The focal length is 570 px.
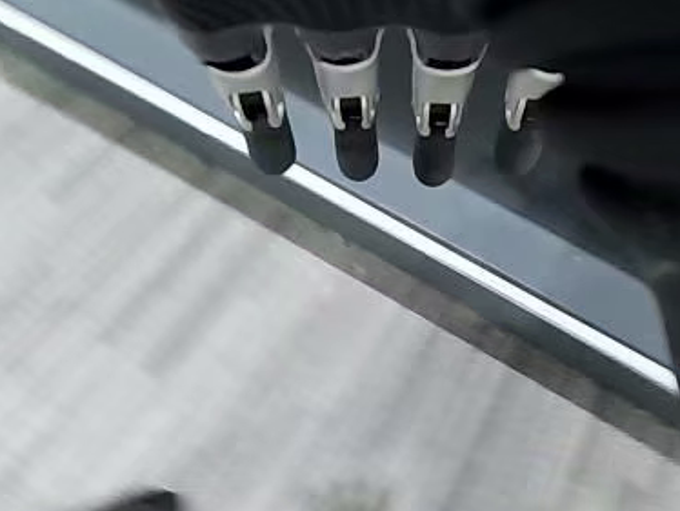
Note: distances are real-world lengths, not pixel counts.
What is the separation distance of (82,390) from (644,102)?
0.70 metres

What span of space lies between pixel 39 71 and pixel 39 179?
0.609 ft

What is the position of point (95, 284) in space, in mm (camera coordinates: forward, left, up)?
(722, 282, -35)

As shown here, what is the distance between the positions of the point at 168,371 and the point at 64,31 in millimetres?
483

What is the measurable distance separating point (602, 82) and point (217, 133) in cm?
76.9

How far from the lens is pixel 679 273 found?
6.7 cm

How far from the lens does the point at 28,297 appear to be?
71.5 centimetres

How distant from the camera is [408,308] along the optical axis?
72.4 centimetres

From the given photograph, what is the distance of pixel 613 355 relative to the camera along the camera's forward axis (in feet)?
1.92

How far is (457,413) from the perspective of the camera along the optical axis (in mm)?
665

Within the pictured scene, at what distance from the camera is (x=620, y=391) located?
0.68m

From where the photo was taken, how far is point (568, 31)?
0.204 feet

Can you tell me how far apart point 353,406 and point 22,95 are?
0.61 meters

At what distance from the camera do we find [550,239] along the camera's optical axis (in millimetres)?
610

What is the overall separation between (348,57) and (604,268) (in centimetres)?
54.6

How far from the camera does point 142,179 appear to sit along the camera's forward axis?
79.4 centimetres

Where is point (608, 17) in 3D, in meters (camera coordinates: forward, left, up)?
(0.057, -0.028, 0.025)

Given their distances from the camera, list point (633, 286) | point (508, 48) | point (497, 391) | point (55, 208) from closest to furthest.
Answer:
point (508, 48), point (633, 286), point (497, 391), point (55, 208)

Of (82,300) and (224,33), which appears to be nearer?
(224,33)

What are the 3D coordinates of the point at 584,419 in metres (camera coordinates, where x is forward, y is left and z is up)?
(0.672, -0.304, -0.205)

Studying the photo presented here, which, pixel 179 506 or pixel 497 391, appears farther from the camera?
pixel 497 391

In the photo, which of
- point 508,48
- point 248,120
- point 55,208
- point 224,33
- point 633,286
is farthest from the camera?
point 55,208

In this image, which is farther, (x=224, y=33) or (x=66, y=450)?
(x=66, y=450)
